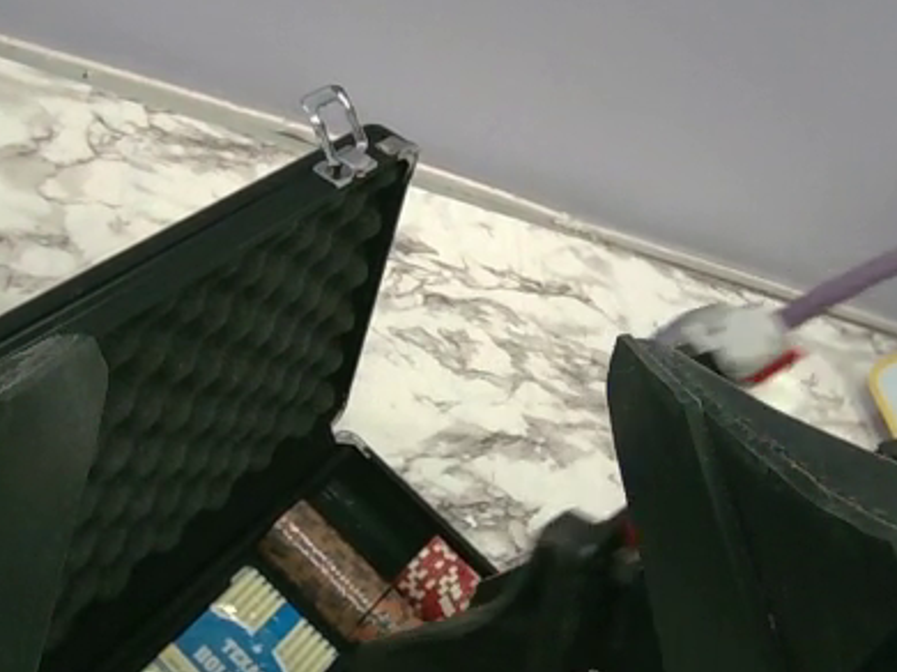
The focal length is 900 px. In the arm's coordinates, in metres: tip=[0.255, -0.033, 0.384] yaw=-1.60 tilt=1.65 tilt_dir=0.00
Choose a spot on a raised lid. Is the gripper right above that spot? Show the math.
Raised lid: pixel (226, 350)
Going straight down, the gripper lands: below the image
Offset right in the image ≈ 0.009 m
Offset up in the image ≈ 0.161 m
Image right, in the arm's axes = (cos(yaw), sin(yaw)) = (cos(-1.60), sin(-1.60)) = (-0.029, -1.000)
Image up, in the arm's axes = (-sin(yaw), cos(yaw)) = (1.000, -0.029)
Move = offset right × image right + offset up × image up = 0.009 × (-0.029, -1.000) + 0.161 × (1.000, -0.029) = (0.161, -0.014) m
New position = tip + move = (0.255, -0.033) + (0.161, -0.014) = (0.416, -0.047) m
Length of the move = √(0.161² + (-0.014)²) = 0.162 m
Lined up (within 0.02 m)? 0.162 ≥ 0.02, so no
